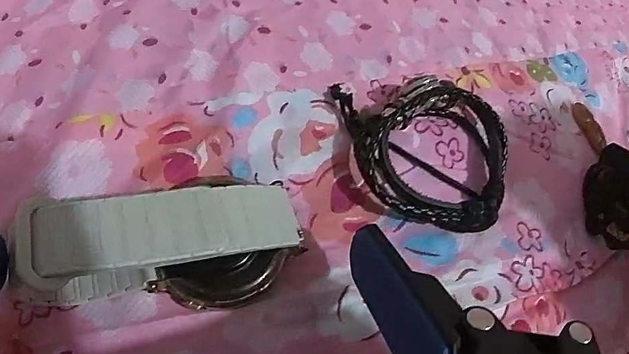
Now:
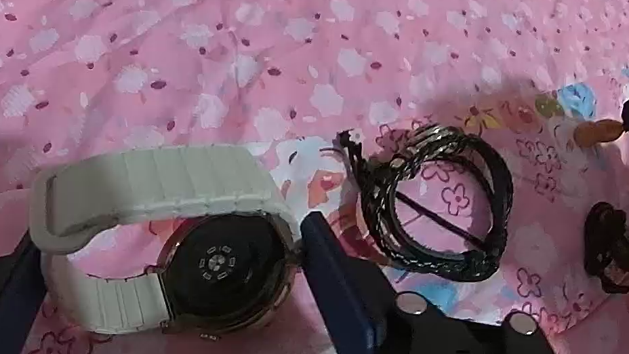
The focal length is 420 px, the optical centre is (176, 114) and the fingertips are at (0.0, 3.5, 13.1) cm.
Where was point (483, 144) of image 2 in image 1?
[476, 99]
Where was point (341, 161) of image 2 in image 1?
[332, 112]
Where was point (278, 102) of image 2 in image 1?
[269, 57]
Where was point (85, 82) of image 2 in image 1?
[78, 41]
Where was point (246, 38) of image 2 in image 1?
[236, 0]
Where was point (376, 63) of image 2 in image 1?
[365, 24]
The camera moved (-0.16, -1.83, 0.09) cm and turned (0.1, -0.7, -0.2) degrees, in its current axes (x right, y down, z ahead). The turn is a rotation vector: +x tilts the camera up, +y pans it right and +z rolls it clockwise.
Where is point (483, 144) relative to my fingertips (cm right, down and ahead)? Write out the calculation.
In image 1: (476, 99)
Lens distortion: too large to triangulate
Depth by eye ≈ 14.0 cm
Right of the camera ≈ 12.8 cm
Down from the camera ≈ 1.2 cm
From the fingertips = (right, down, depth) - fingertips = (12.8, 1.2, 14.0) - (0.0, 3.5, 13.1) = (12.8, -2.3, 0.9) cm
Would the fingertips close on that exact spot? no
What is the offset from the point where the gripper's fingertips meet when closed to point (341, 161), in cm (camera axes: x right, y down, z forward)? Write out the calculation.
In image 1: (332, 112)
Lens distortion: small
With the camera's turn undone = (332, 112) rotated by (-0.1, 0.7, 0.2) degrees = (338, 113)
Parallax in y = 113 - 161 = -48 px
Pixels from centre = 113 - 114 = -1 px
Depth = (focal length · move down - pixels from centre · move ahead) / parallax = (420 · (-1.83) - (-1) · 0.09) / (-48) = (-768.6 - (-0.09)) / (-48) = -768.51 / (-48) = 16.0 cm
Right of the camera ≈ 6.7 cm
Down from the camera ≈ 1.9 cm
From the fingertips = (right, down, depth) - fingertips = (6.7, 1.9, 16.0) - (0.0, 3.5, 13.1) = (6.7, -1.6, 2.9) cm
Would the fingertips close on that exact spot? no
